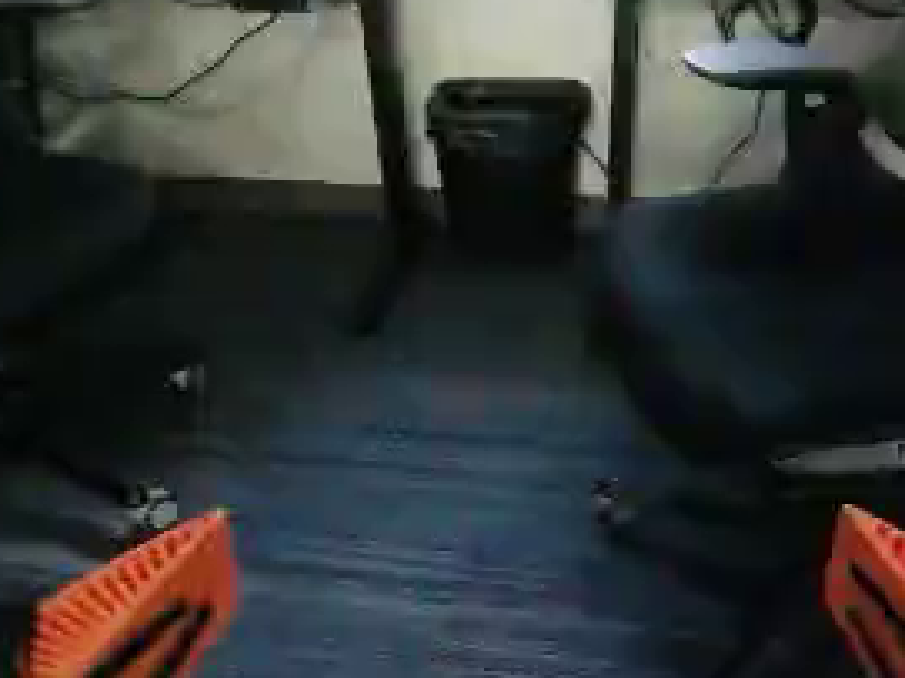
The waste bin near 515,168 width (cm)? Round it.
32 centimetres
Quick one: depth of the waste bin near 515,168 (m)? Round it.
1.83 metres
